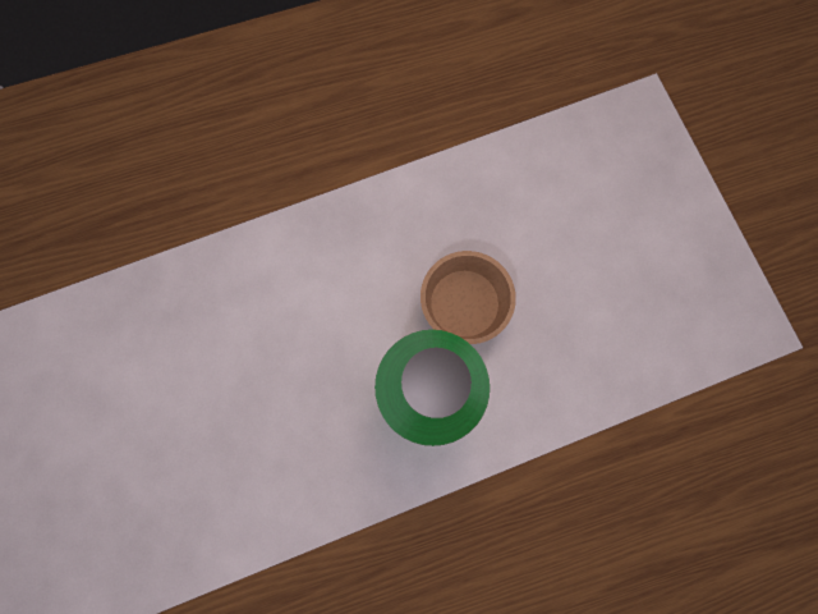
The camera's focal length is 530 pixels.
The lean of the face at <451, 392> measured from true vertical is 90°.
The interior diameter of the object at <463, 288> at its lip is 6 cm.
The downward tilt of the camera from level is 79°.
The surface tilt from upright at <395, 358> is 32°.
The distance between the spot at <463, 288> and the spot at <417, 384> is 15 cm.
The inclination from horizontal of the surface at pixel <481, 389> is 58°.
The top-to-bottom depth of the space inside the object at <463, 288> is 2 cm.
